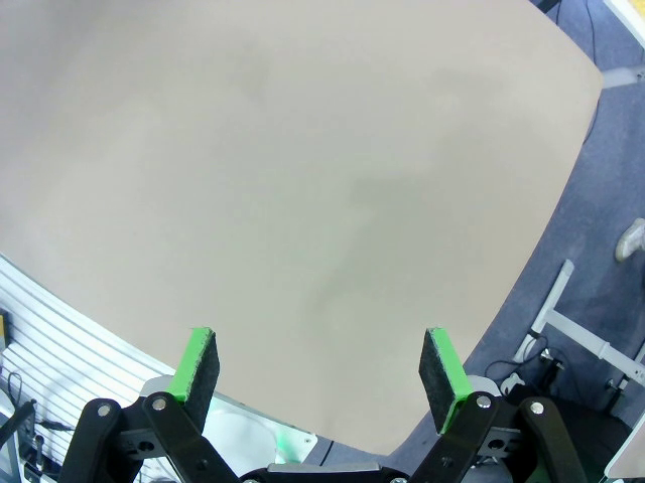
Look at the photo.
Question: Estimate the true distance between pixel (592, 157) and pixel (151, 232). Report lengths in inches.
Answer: 59.0

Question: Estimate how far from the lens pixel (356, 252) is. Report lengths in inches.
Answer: 14.3

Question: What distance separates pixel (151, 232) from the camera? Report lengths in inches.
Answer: 13.5

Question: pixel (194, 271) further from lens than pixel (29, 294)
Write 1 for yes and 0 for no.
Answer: 0

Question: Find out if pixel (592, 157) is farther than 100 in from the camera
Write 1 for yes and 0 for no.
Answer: 0

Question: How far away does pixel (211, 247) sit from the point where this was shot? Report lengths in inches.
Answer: 13.8

